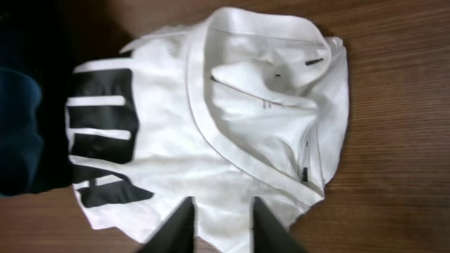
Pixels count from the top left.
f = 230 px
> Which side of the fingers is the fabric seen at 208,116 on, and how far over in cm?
Left 1.1 cm
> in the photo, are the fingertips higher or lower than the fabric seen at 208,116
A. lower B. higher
A.
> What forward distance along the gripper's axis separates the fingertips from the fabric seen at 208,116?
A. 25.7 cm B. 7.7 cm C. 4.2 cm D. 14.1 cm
B.
